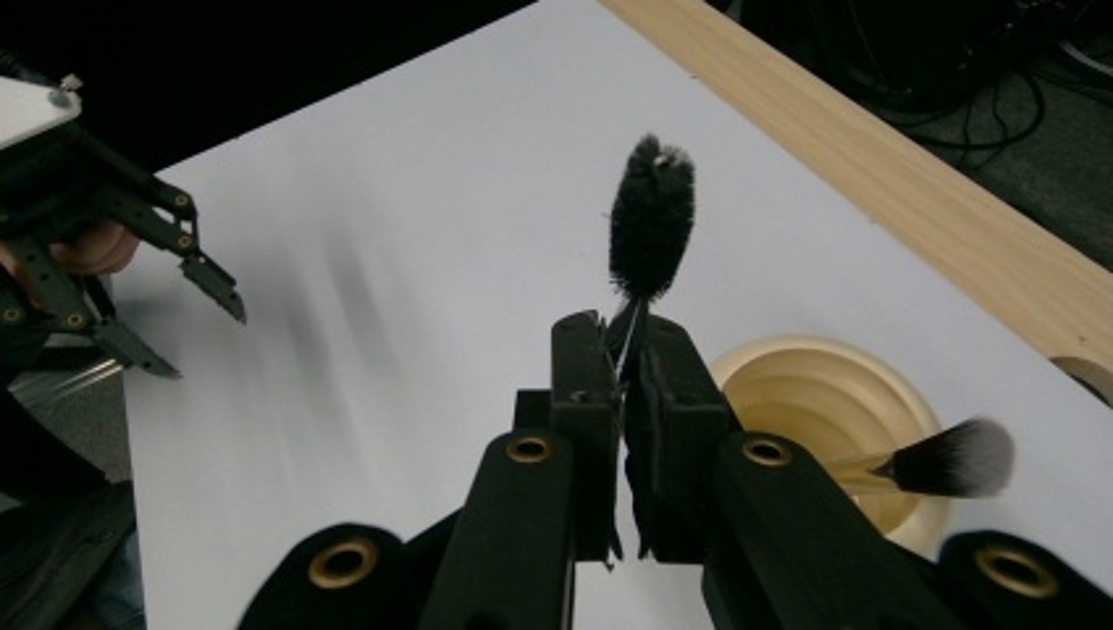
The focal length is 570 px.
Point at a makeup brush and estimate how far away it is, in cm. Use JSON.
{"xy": [956, 465], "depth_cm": 18.0}
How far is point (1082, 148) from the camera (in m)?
1.273
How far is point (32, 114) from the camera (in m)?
0.227
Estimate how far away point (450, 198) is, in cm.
45.3
